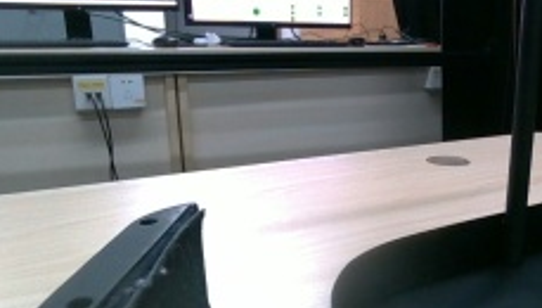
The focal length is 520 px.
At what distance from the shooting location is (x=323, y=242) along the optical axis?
13.57 inches

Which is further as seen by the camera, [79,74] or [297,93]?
[297,93]

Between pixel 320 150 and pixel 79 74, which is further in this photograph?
pixel 320 150

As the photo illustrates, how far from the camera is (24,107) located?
1330mm

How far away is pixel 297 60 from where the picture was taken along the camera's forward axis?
146.1 centimetres

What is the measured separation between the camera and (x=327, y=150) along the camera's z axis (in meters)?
1.613

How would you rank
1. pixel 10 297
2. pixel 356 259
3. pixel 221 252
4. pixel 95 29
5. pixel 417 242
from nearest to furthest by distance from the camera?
1. pixel 356 259
2. pixel 417 242
3. pixel 10 297
4. pixel 221 252
5. pixel 95 29

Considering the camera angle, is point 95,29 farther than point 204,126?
Yes

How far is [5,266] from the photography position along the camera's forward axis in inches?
13.00

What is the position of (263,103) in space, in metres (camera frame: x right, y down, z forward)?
(-0.014, -0.145, 1.523)

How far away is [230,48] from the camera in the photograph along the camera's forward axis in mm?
1439

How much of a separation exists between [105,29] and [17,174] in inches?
24.07

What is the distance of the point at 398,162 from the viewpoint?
0.554 meters

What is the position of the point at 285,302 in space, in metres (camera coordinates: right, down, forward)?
(0.008, 0.078, 0.267)

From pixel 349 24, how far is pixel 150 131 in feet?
2.461

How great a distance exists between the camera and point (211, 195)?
46.4 centimetres

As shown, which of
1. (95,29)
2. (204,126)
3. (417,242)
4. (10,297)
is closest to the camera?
(417,242)

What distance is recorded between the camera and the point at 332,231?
1.194ft

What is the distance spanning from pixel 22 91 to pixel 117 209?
101.2 cm

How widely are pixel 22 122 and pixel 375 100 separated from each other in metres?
0.973

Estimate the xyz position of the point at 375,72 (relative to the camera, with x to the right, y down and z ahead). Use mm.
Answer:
(331, -257, 1617)

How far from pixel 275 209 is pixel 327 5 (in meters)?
1.390

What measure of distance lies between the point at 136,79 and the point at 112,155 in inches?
8.09
